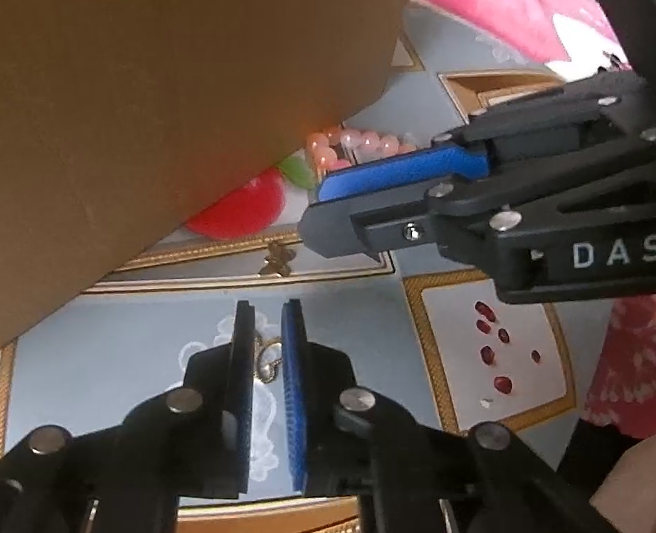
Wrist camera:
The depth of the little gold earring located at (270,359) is 134 millimeters.
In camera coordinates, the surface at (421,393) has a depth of 136 millimeters.
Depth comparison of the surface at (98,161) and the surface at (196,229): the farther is the surface at (196,229).
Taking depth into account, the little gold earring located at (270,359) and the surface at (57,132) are 89 millimeters apart.
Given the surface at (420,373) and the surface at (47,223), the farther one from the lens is the surface at (420,373).
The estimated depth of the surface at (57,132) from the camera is 82 millimeters.
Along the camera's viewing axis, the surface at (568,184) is 89 millimeters out.
